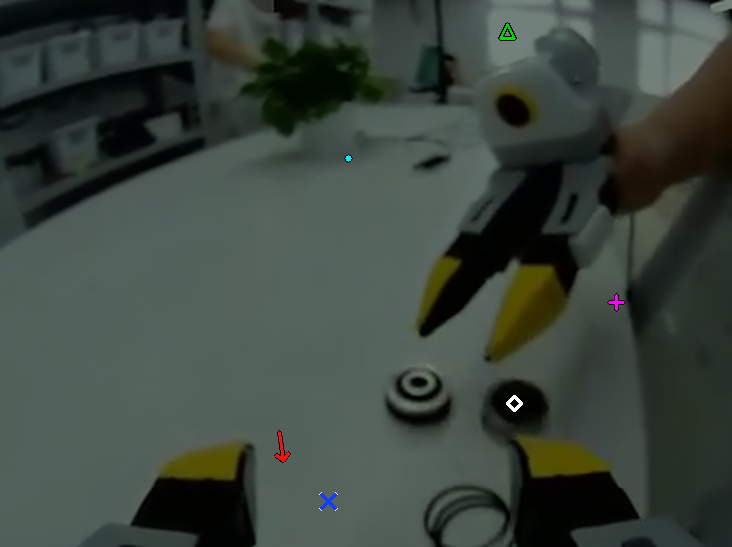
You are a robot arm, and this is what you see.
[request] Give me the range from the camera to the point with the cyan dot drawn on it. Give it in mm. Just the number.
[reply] 857
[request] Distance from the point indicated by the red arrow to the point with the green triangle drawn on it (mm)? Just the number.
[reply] 5149
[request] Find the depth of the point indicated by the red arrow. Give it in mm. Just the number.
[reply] 204
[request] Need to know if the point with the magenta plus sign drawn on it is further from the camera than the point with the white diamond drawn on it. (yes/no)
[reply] Yes.
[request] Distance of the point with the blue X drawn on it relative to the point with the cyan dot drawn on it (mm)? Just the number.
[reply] 783
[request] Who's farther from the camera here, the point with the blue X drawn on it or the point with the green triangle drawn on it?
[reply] point with the green triangle drawn on it
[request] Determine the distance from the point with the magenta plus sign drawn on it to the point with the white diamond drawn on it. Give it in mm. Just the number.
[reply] 188
